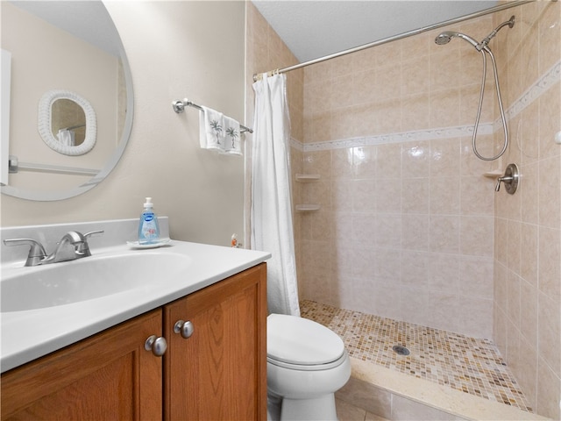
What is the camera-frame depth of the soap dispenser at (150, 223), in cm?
87.7
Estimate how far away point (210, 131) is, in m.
1.140
